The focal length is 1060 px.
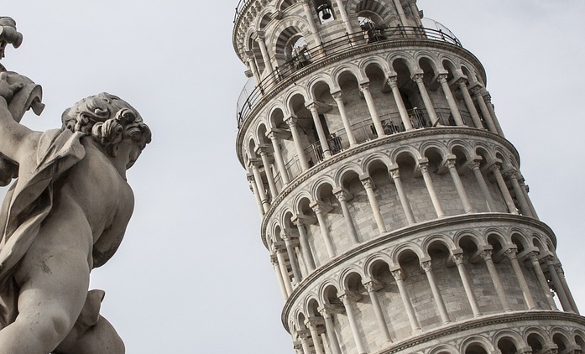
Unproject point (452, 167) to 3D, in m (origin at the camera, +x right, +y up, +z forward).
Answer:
(5.06, 0.30, 34.18)

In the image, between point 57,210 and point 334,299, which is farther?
point 334,299

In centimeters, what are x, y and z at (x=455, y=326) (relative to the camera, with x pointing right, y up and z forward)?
(465, -429, 3079)

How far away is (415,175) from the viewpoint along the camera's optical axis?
34176 mm

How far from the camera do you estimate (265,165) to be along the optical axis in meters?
36.8

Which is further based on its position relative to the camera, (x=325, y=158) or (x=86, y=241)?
(x=325, y=158)

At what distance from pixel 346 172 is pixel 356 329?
4.99m

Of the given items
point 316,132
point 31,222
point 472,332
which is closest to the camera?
point 31,222

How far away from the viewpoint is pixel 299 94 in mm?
36044

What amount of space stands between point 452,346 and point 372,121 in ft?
27.7

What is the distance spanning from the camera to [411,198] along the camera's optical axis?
3387 cm

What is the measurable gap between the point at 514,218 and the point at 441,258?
9.26 feet

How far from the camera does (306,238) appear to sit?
1371 inches

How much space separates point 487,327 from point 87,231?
28.6 m

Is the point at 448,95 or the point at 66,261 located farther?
the point at 448,95

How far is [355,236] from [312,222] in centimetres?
209

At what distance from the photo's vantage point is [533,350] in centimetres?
3166

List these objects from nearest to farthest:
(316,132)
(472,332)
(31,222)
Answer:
1. (31,222)
2. (472,332)
3. (316,132)

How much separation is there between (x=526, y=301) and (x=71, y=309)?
30.3 m

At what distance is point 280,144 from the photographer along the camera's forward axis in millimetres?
36616

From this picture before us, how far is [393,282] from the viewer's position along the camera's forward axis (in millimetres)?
32532

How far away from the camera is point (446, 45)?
37397mm

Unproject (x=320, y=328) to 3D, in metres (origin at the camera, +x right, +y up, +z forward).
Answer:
(0.88, -4.84, 34.02)
